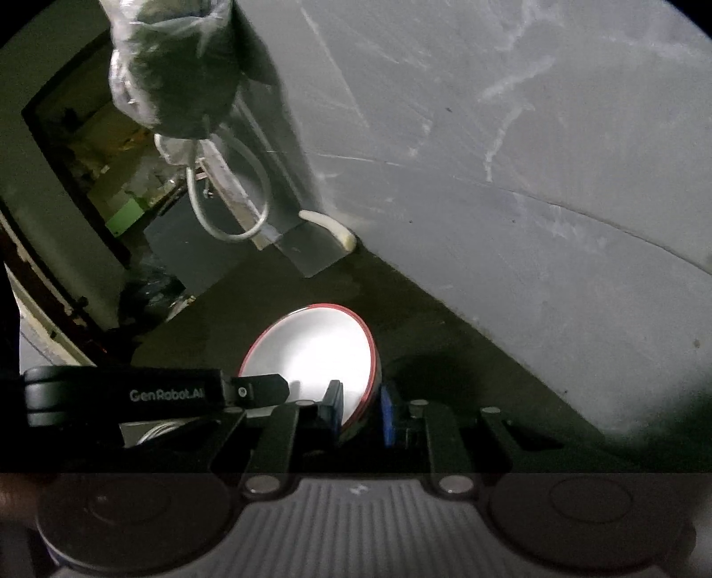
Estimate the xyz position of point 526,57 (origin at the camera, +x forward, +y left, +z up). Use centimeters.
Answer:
(7.7, -5.6, 8.4)

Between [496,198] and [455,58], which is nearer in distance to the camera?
[455,58]

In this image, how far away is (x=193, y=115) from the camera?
1.176 ft

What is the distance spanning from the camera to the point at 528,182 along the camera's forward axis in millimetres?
121

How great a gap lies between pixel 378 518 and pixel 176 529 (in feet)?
0.109

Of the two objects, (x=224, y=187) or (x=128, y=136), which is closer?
(x=224, y=187)

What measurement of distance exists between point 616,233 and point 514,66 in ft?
0.232

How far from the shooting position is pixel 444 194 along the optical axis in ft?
0.624

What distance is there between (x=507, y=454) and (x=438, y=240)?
0.649 ft

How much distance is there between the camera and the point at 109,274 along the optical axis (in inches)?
64.05

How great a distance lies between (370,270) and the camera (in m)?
0.402

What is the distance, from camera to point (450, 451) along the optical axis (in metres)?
0.068

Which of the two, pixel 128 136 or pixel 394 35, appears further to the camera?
pixel 128 136

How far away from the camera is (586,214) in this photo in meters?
0.102

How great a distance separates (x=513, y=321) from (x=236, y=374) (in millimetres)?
311

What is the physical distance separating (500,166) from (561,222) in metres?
0.038

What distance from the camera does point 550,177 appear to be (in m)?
0.108

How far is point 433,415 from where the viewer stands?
0.088m

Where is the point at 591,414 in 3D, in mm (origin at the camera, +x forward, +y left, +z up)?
(169, -151, -71)

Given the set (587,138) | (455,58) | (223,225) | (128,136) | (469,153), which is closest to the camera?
(587,138)

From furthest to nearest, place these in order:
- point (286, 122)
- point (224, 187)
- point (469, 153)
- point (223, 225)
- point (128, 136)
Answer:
point (128, 136) → point (223, 225) → point (224, 187) → point (286, 122) → point (469, 153)

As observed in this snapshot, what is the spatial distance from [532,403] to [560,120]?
184 mm

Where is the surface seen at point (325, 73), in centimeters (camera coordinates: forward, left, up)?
(20.4, 2.6, 17.7)
